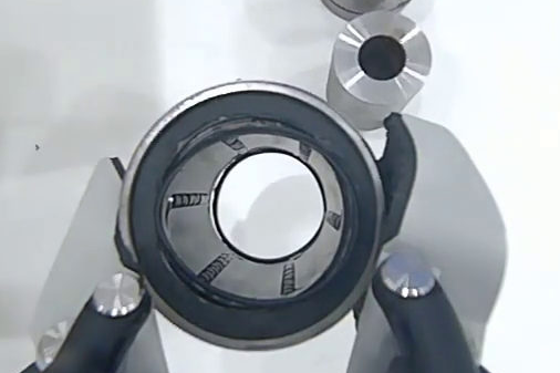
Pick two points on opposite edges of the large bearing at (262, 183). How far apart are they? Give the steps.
True span ~ 5.1 cm
Edge pixels: (210, 342), (295, 88)
Span in pixels = sqrt((295 - 210)**2 + (342 - 88)**2) = 268 px
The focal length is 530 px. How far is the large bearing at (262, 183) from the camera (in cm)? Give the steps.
Depth = focal length * true span / span in pixels = 530 * 5.1 / 268 = 10.1 cm
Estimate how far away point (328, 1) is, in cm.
25.2
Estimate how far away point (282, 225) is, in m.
0.246
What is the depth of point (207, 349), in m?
0.241
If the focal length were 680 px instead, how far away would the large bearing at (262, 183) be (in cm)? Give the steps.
Depth = focal length * true span / span in pixels = 680 * 5.1 / 268 = 12.9 cm
